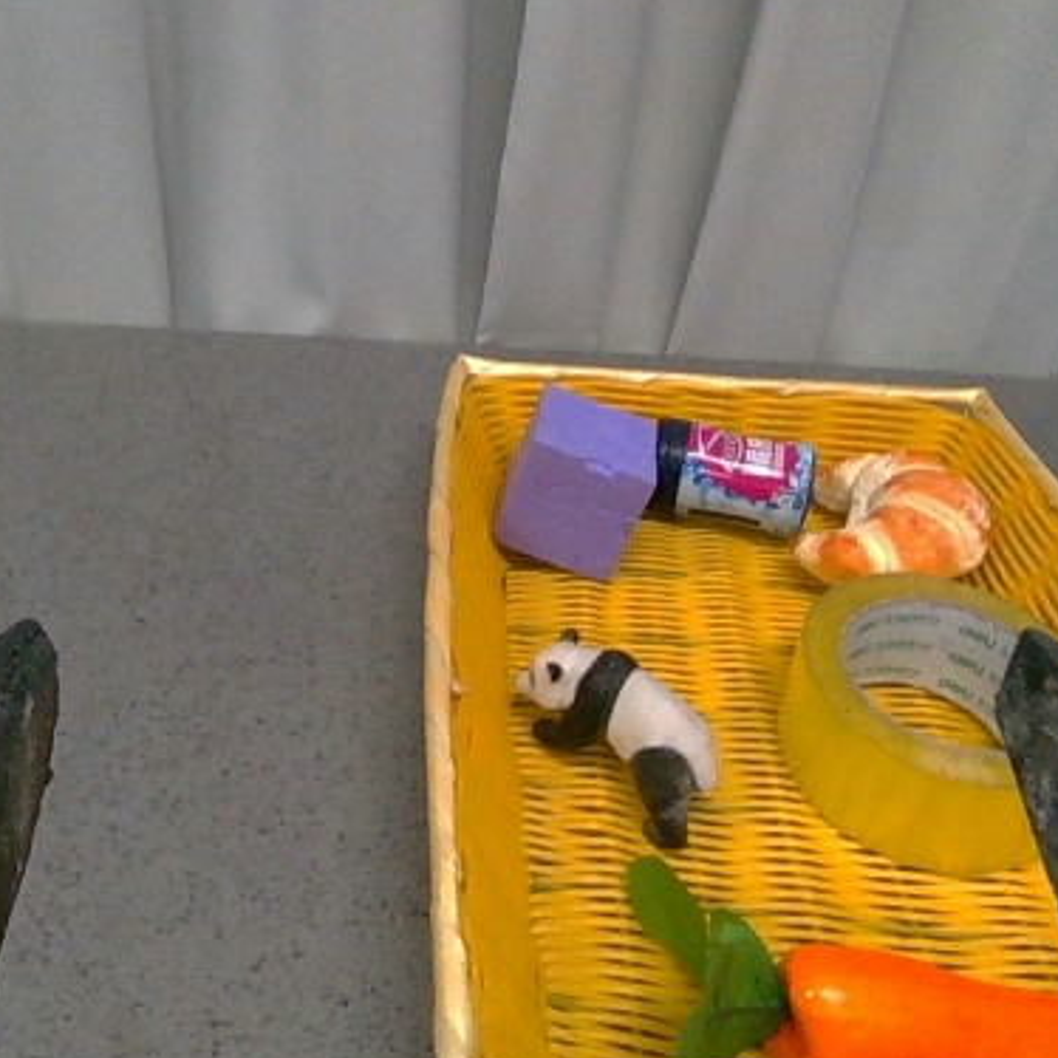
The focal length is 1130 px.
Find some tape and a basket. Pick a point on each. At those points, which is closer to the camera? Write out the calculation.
Tape: at (929, 801), depth ≈ 39.2 cm
Basket: at (564, 1008), depth ≈ 35.1 cm
Depths: 35.1 < 39.2
Closer to the camera: basket
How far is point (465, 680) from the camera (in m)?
0.408
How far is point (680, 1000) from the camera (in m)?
0.359
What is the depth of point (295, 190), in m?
0.691
